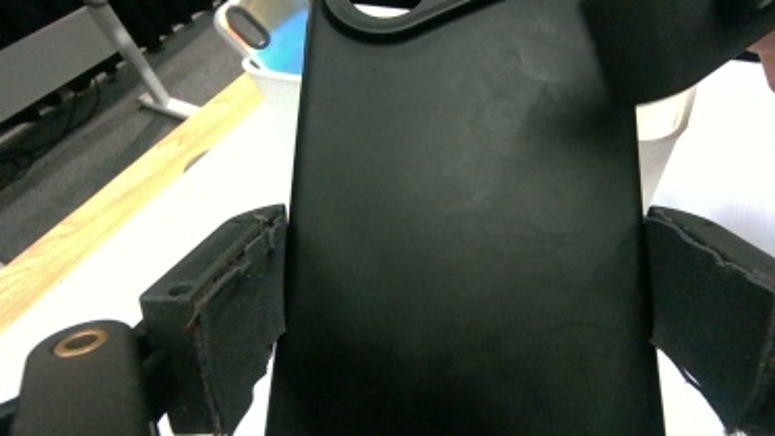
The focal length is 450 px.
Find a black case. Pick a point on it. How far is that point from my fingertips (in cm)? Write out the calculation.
Where the fingertips would meet: at (459, 247), depth ≈ 11.4 cm
Black case: at (466, 356), depth ≈ 8.2 cm
Ahead = object depth - fingertip depth = 8.2 - 11.4 = -3.2 cm
Right of the fingertips ≈ -0.1 cm
Down from the fingertips ≈ 1.8 cm
Total distance = sqrt(ahead^2 + right^2 + down^2) = sqrt((-3.2)^2 + (-0.1)^2 + 1.8^2) = 3.7 cm
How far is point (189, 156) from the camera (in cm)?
44.2
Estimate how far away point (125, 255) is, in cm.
33.7
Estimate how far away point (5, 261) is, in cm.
129.1
